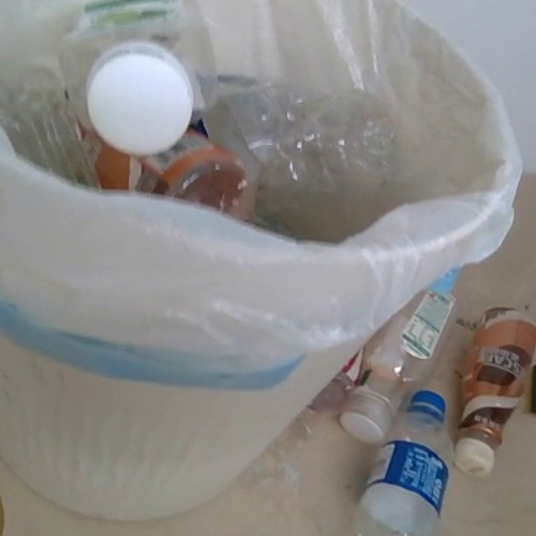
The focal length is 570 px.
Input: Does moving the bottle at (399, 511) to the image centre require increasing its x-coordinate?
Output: no
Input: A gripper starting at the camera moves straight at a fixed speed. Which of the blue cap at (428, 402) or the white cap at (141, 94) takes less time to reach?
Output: the white cap
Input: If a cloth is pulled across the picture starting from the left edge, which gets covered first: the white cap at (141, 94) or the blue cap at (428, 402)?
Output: the white cap
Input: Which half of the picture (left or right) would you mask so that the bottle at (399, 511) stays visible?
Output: left
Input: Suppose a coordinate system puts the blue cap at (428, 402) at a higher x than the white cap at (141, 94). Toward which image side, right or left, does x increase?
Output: right
